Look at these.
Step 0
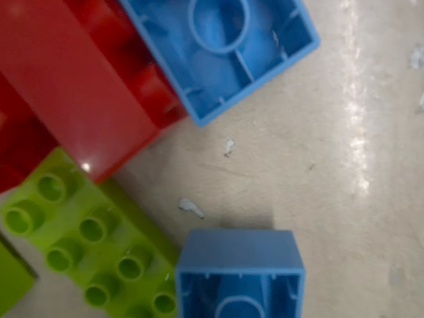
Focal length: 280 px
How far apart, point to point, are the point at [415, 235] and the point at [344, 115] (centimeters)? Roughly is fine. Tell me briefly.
Estimated: 5 centimeters.
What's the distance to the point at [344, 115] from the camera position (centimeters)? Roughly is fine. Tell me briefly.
That's 8 centimeters.
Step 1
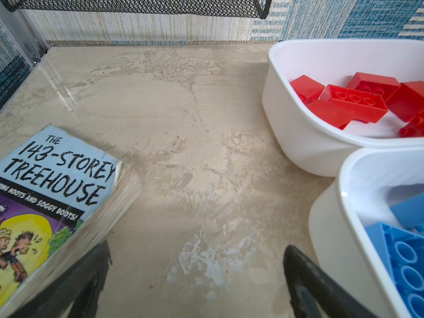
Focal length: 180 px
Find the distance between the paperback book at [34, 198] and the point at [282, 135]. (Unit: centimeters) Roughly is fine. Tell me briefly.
Around 23 centimeters.
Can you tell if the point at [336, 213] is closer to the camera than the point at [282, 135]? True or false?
True.
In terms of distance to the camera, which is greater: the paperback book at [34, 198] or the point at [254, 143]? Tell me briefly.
That's the point at [254, 143].
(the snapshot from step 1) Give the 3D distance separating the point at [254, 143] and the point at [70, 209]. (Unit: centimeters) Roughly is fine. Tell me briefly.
Straight line: 19 centimeters.
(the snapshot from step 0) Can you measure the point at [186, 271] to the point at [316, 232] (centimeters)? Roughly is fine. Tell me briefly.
Around 5 centimeters.
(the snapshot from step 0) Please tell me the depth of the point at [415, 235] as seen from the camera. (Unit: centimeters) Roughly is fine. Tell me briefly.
That's 9 centimeters.
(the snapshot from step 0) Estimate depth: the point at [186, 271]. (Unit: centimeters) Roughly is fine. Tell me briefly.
I'd say 7 centimeters.
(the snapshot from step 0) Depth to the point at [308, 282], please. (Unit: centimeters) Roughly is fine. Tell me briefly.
10 centimeters.
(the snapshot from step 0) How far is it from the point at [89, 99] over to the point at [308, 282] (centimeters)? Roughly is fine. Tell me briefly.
That's roughly 9 centimeters.
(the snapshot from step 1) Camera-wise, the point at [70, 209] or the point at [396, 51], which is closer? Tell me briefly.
The point at [70, 209], I think.
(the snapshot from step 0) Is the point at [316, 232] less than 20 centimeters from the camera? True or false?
True.
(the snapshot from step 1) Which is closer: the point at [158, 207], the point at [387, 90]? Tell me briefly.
The point at [158, 207].
